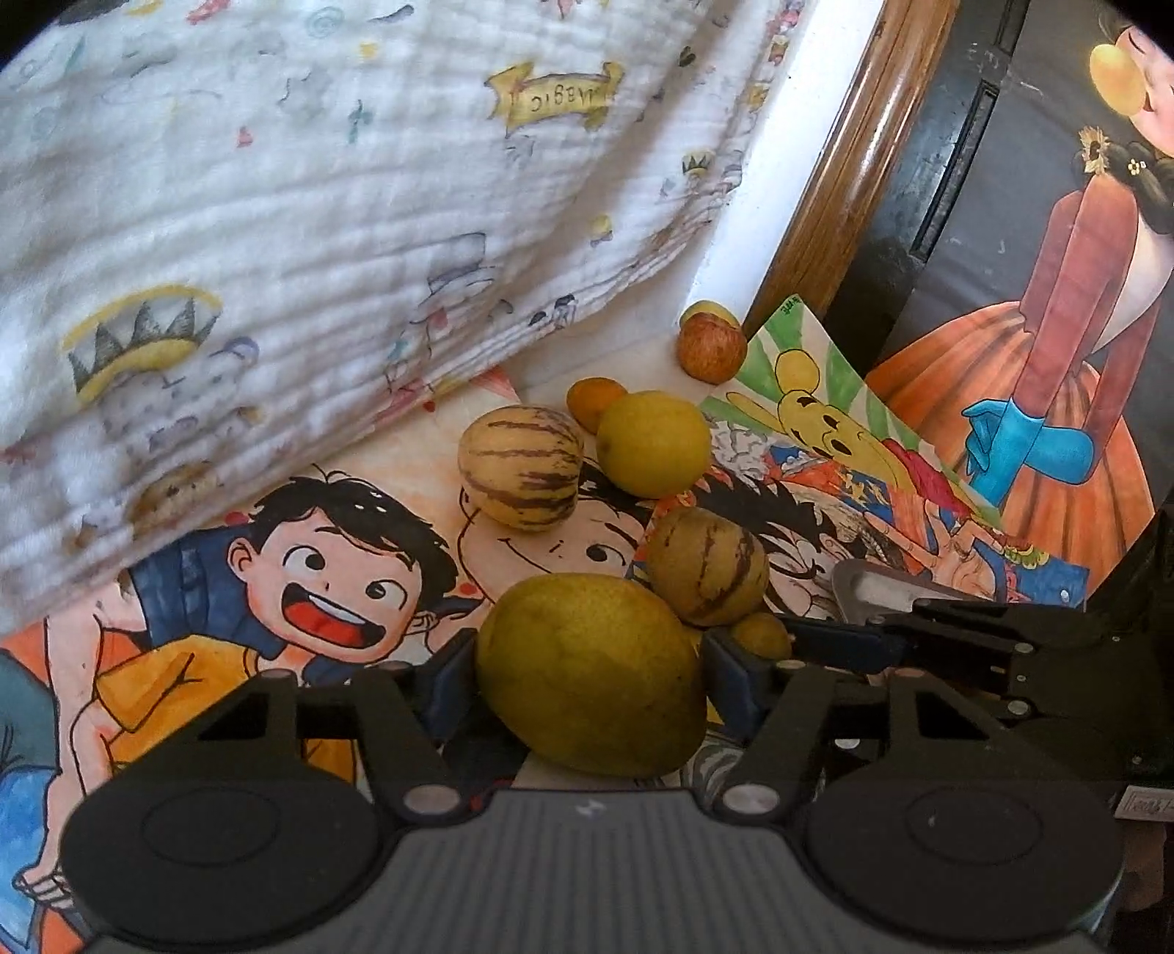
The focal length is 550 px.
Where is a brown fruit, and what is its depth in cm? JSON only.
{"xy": [711, 349], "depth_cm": 45.1}
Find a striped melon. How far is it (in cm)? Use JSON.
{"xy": [519, 459], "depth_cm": 20.0}
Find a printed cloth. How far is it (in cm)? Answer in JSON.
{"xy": [275, 223], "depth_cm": 9.2}
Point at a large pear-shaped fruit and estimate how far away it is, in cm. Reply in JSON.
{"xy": [588, 667], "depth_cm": 12.1}
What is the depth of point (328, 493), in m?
0.189
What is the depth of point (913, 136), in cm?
53.1
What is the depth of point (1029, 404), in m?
0.609
